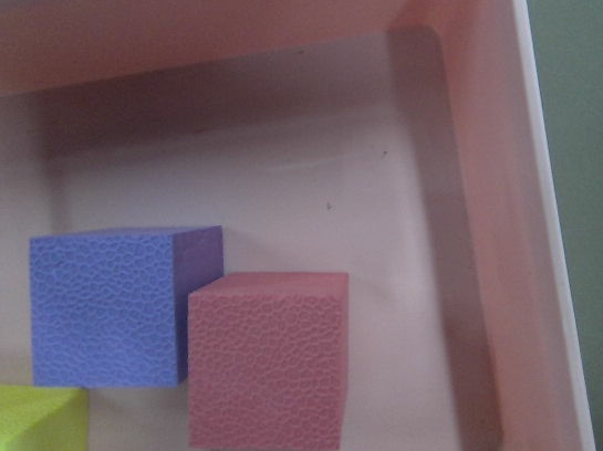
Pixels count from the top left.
Question: the purple block at [112, 289], width
A) 0.12m
B) 0.06m
C) 0.41m
D) 0.22m
Answer: B

